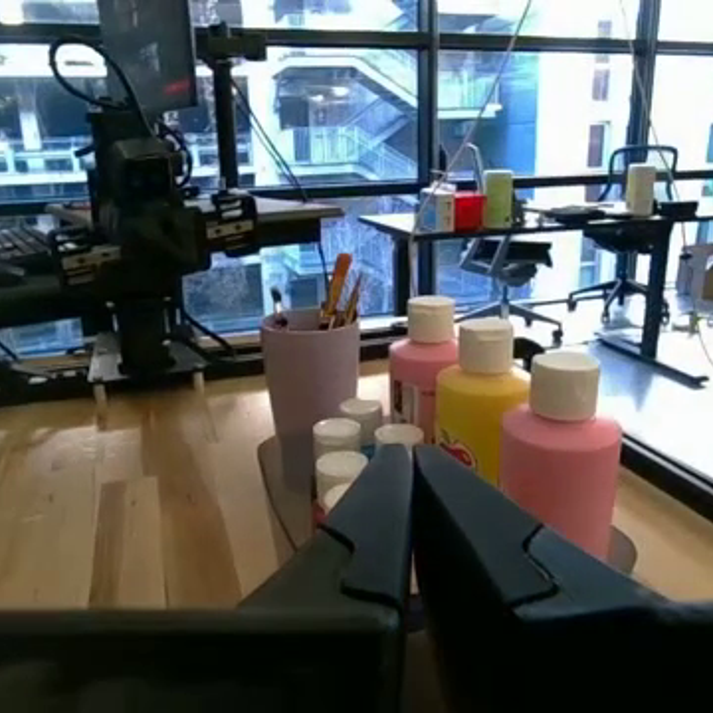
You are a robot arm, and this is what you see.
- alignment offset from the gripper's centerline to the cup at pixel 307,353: left: 4.6 centimetres and down: 10.4 centimetres
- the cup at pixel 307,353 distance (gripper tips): 35.3 centimetres
